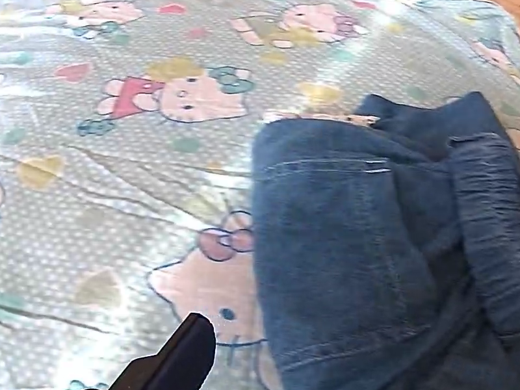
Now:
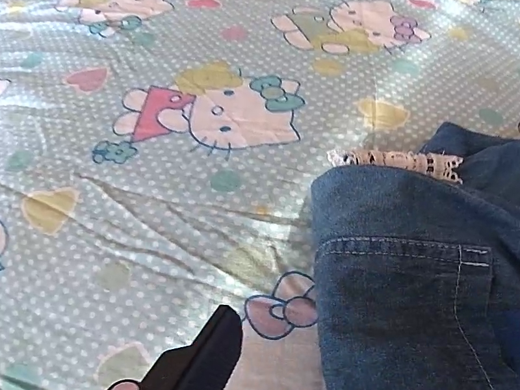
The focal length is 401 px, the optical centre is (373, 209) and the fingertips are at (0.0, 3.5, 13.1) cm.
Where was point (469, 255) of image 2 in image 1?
[371, 165]
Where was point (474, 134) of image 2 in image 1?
[398, 105]
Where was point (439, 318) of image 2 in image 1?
[348, 218]
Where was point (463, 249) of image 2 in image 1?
[365, 161]
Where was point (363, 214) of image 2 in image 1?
[285, 148]
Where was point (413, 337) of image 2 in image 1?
[324, 234]
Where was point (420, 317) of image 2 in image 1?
[332, 218]
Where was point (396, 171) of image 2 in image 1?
[316, 121]
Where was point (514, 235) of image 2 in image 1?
[412, 160]
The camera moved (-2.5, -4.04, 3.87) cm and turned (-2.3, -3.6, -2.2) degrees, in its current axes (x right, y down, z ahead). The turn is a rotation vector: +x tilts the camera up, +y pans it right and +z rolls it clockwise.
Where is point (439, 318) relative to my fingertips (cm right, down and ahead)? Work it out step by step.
In image 1: (348, 218)
Lens distortion: small
With the camera's turn undone = (348, 218) rotated by (2.3, 3.6, 2.2) degrees = (373, 201)
Parallax in y = 201 − 318 = -117 px
Pixels from centre = 201 − 209 = -8 px
Depth = (focal length × move down − pixels from centre × move ahead) / parallax = (401 × (-4.04) − (-8) × 3.87) / (-117) = (-1620.04 − (-30.96)) / (-117) = -1589.08 / (-117) = 13.6 cm
Right of the camera = (x − centre x) × depth / focal length = (439 − 373) × 13.6 / 401 = 2.2 cm
Down from the camera = (y − centre y) × depth / focal length = (318 − 209) × 13.6 / 401 = 3.7 cm
Offset = (right, down, depth) − fingertips = (2.2, 3.7, 13.6) − (0.0, 3.5, 13.1) = (2.2, 0.2, 0.5) cm
Between the fingers? maybe
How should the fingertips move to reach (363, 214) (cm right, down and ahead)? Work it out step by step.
In image 1: (285, 148)
Lens distortion: small
With the camera's turn undone = (285, 148) rotated by (2.3, 3.6, 2.2) degrees = (313, 129)
Parallax in y = 129 − 214 = -85 px
Pixels from centre = 129 − 209 = -80 px
Depth = (focal length × move down − pixels from centre × move ahead) / parallax = (401 × (-4.04) − (-80) × 3.87) / (-85) = (-1620.04 − (-309.6)) / (-85) = -1310.44 / (-85) = 15.4 cm
Right of the camera = (x − centre x) × depth / focal length = (363 − 373) × 15.4 / 401 = -0.4 cm
Down from the camera = (y − centre y) × depth / focal length = (214 − 209) × 15.4 / 401 = 0.2 cm
Offset = (right, down, depth) − fingertips = (-0.4, 0.2, 15.4) − (0.0, 3.5, 13.1) = (-0.4, -3.3, 2.3) cm
Between the fingers? no
